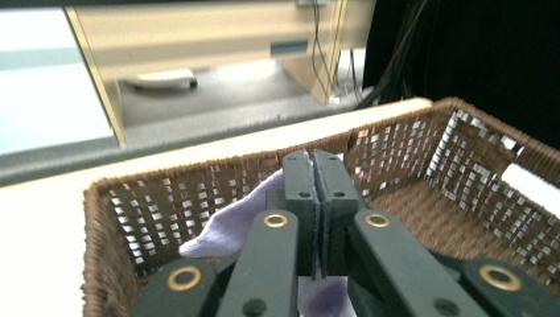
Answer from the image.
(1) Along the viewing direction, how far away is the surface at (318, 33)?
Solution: Roughly 151.7 cm
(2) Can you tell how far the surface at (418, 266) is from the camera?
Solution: Roughly 5.6 cm
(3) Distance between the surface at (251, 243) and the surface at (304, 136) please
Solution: Roughly 43.9 cm
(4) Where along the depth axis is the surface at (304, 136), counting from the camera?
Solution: Roughly 49.6 cm
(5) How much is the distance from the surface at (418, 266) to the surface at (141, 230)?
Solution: Roughly 24.2 cm
